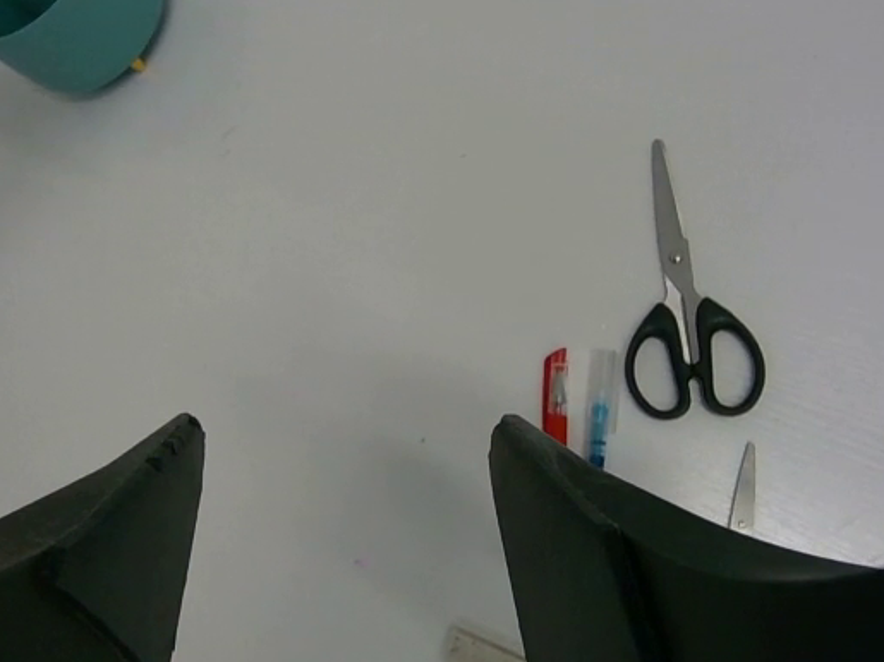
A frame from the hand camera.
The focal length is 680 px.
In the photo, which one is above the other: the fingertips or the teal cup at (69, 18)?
The teal cup at (69, 18) appears above the fingertips in the photo.
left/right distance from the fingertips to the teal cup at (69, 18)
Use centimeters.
Maybe 19.4 cm to the left.
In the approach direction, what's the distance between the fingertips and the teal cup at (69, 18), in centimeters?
39.2 cm in the pointing direction.
